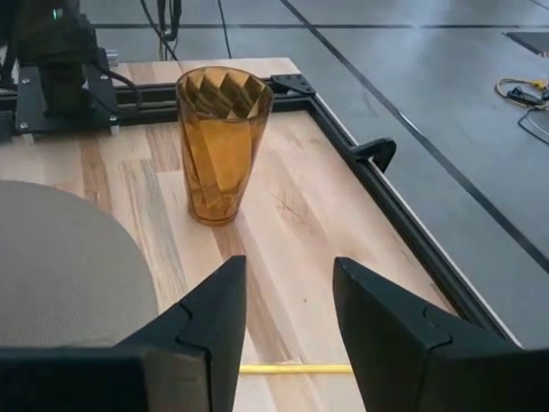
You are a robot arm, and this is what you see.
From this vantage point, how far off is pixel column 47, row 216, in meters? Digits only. 0.416
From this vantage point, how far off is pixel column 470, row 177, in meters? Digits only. 2.599
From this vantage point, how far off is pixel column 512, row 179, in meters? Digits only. 2.674
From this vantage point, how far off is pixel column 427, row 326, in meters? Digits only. 0.067
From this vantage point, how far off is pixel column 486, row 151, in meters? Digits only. 2.878
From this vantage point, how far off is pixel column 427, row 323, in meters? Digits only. 0.067
